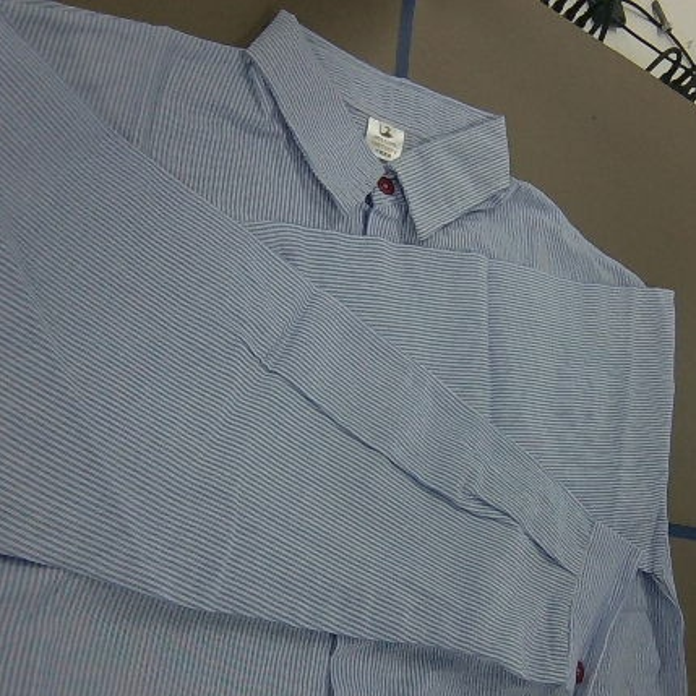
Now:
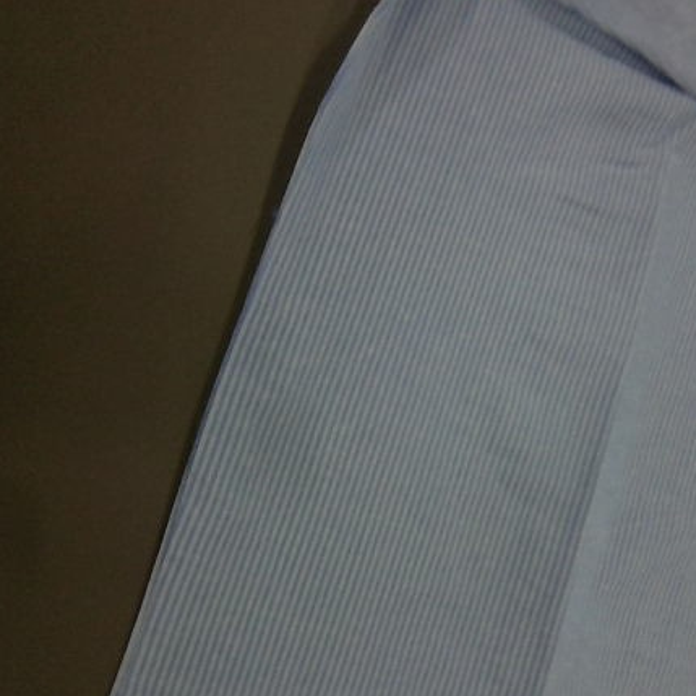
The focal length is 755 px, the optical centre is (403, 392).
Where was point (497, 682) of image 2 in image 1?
out of view
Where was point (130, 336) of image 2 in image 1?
out of view
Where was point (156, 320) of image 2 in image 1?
out of view
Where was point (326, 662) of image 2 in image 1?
out of view
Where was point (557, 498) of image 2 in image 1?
out of view
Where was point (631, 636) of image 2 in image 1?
out of view
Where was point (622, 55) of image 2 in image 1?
out of view
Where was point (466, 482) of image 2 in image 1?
out of view
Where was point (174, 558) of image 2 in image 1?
out of view
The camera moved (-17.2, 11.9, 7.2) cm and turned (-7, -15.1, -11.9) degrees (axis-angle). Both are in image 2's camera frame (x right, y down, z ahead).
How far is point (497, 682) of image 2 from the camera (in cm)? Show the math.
Match in image 1: out of view, so can't triangulate
Estimated depth ≈ 25.5 cm
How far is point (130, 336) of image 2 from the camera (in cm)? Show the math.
Match in image 1: out of view, so can't triangulate
Estimated depth ≈ 21.5 cm
